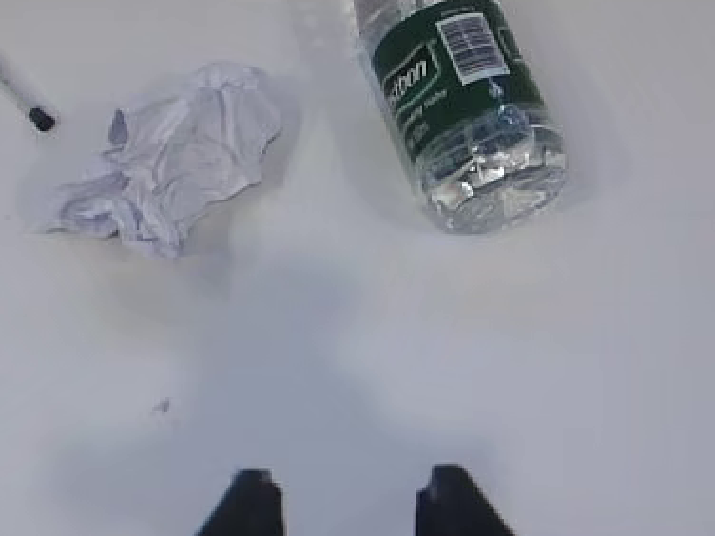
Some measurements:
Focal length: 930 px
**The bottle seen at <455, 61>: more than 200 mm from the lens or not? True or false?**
True

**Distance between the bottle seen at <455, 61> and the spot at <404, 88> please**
Approximately 2.5 cm

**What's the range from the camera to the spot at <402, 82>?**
Approximately 39.2 cm

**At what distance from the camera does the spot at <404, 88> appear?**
Approximately 39.2 cm

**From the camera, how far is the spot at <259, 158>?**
Approximately 41.6 cm

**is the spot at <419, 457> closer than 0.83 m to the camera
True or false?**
True

